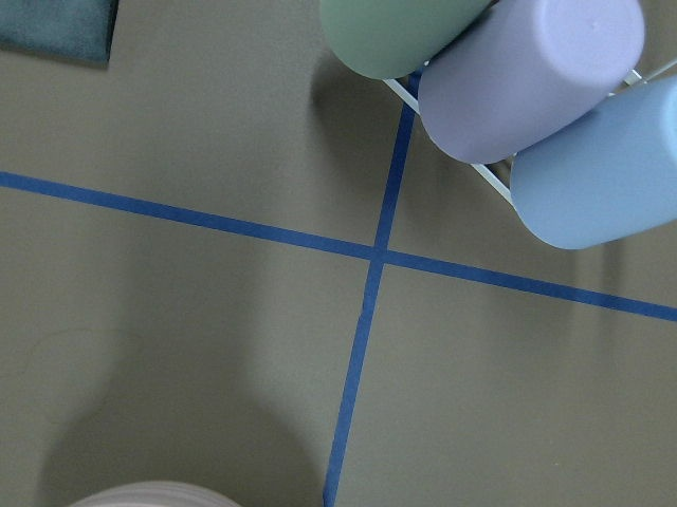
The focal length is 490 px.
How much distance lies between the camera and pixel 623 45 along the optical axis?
202 millimetres

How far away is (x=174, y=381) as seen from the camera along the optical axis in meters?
0.350

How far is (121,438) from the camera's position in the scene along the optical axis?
348 millimetres

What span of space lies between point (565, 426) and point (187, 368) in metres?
0.283

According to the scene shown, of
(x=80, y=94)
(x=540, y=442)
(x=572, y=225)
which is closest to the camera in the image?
(x=572, y=225)

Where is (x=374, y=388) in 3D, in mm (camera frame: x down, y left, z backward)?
(100, -26, -358)

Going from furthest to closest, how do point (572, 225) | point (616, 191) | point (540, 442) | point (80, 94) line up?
1. point (540, 442)
2. point (80, 94)
3. point (572, 225)
4. point (616, 191)

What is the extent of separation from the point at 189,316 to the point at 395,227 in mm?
161

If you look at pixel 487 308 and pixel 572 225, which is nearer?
pixel 572 225

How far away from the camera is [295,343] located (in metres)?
0.355

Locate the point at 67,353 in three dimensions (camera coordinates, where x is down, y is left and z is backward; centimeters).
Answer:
(7.2, 19.3, -34.6)

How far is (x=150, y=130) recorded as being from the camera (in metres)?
0.346

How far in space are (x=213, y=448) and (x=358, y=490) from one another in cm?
11.0

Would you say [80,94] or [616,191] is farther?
[80,94]

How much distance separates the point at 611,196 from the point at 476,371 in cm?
17.4

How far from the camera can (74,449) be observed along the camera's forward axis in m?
0.347

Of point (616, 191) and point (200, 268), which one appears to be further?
point (200, 268)

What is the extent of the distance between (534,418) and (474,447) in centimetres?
5.0

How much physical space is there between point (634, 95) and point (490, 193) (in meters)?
0.143

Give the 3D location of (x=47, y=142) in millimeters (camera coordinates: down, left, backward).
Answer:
(-77, 206, -343)

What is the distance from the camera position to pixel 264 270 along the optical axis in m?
0.353

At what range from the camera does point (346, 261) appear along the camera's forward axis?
356 mm

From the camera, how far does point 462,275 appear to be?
361 mm
